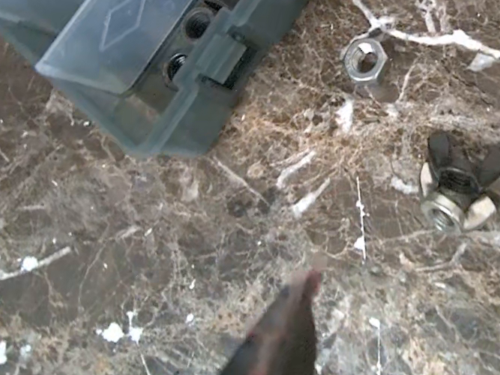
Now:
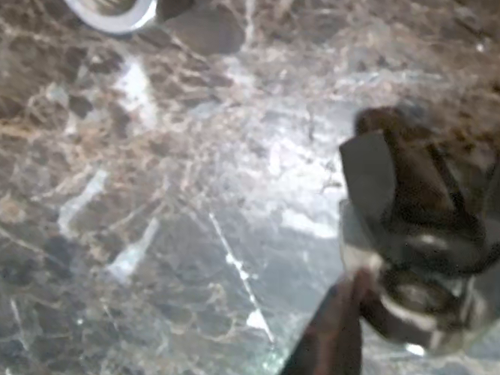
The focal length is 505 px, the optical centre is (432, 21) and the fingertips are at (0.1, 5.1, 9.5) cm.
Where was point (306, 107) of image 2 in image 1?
[415, 128]
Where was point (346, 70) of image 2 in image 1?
[435, 113]
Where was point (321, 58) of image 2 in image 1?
[427, 108]
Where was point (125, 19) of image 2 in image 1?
[365, 75]
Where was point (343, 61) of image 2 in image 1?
[435, 110]
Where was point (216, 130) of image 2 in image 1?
[374, 135]
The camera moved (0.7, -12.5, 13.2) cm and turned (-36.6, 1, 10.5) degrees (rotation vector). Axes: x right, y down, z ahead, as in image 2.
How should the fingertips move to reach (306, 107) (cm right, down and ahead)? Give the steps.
Same point in image 1: (415, 128)
Lens distortion: small
With the camera's turn undone = (415, 128) rotated by (36.6, -1, -10.5) degrees = (394, -206)
Parallax in y = -206 − 107 = -313 px
Pixels from centre = -206 − 21 = -227 px
Depth = (focal length × move down − pixels from centre × move ahead) ÷ parallax = (505 × (-12.5) − (-227) × 13.2) ÷ (-313) = (-6312.5 − (-2996.4)) ÷ (-313) = -3316.1 ÷ (-313) = 10.6 cm
Right of the camera = (x − centre x) × depth ÷ focal length = (306 − 432) × 10.6 ÷ 505 = -2.6 cm
Down from the camera = (y − centre y) × depth ÷ focal length = (107 − 21) × 10.6 ÷ 505 = 1.8 cm
Offset = (right, down, depth) − fingertips = (-2.6, 1.8, 10.6) − (0.1, 5.1, 9.5) = (-2.7, -3.3, 1.1) cm
Between the fingers? no
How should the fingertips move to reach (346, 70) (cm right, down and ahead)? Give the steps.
Same point in image 1: (435, 113)
Lens distortion: small
With the camera's turn undone = (435, 113) rotated by (36.6, -1, -10.5) degrees = (412, -228)
Parallax in y = -228 − 70 = -298 px
Pixels from centre = -228 − 21 = -249 px
Depth = (focal length × move down − pixels from centre × move ahead) ÷ parallax = (505 × (-12.5) − (-249) × 13.2) ÷ (-298) = (-6312.5 − (-3286.8)) ÷ (-298) = -3025.7 ÷ (-298) = 10.2 cm
Right of the camera = (x − centre x) × depth ÷ focal length = (346 − 432) × 10.2 ÷ 505 = -1.7 cm
Down from the camera = (y − centre y) × depth ÷ focal length = (70 − 21) × 10.2 ÷ 505 = 1.0 cm
Offset = (right, down, depth) − fingertips = (-1.7, 1.0, 10.2) − (0.1, 5.1, 9.5) = (-1.8, -4.1, 0.7) cm
Between the fingers? no
